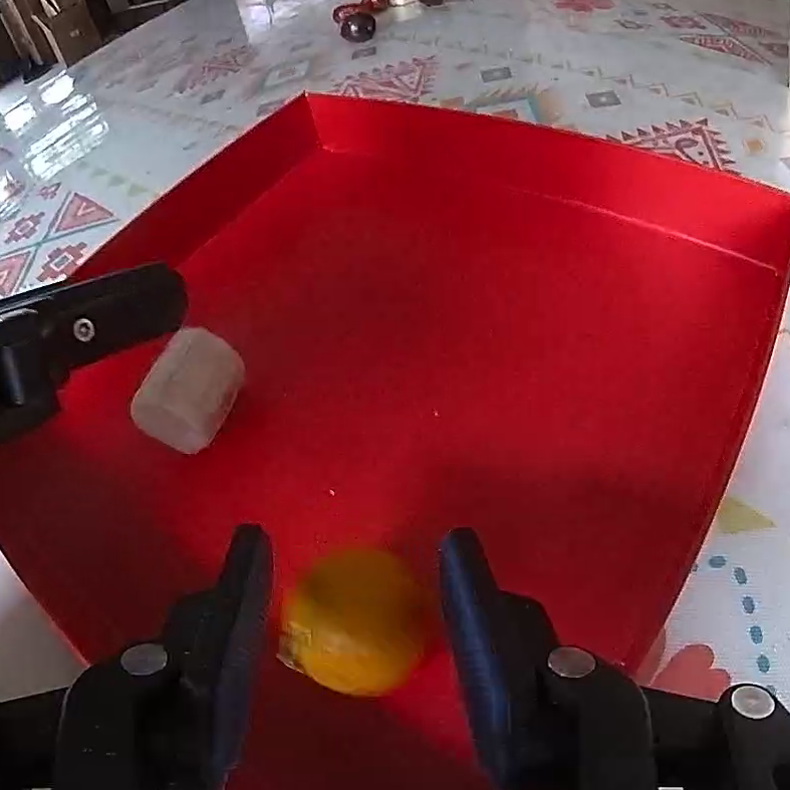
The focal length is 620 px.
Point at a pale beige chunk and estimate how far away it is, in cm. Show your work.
Pixel: (189, 389)
Endpoints: (158, 442), (222, 338)
Apparent size = √((222 − 158)² + (442 − 338)²) = 122 px
Physical size ≈ 3.8 cm
Distance = focal length × physical size ÷ apparent size = 620 × 3.8 ÷ 122 = 19.3 cm
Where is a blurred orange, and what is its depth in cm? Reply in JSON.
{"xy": [356, 620], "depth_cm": 11.4}
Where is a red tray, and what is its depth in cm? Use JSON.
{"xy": [741, 332], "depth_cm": 17.1}
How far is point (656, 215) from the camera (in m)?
0.203
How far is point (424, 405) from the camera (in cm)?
18.5
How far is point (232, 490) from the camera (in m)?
0.182
